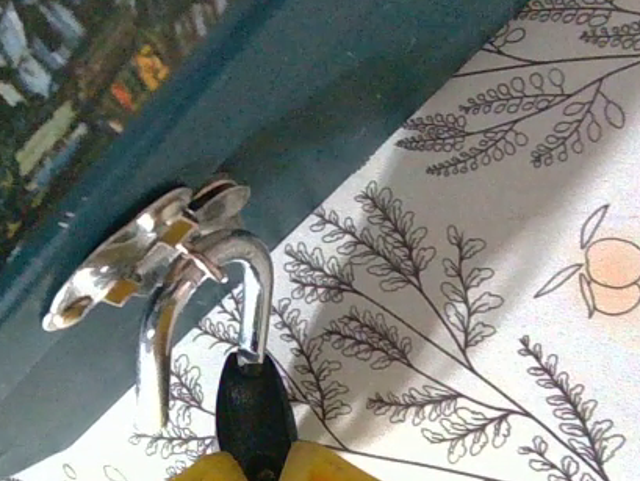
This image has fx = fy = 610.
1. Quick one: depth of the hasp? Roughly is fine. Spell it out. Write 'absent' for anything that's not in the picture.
six centimetres
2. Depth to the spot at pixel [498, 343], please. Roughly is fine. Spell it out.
twelve centimetres
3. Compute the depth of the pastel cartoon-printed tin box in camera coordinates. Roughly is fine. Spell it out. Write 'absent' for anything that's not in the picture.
absent
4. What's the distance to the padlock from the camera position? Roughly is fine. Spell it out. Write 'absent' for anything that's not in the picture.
nine centimetres
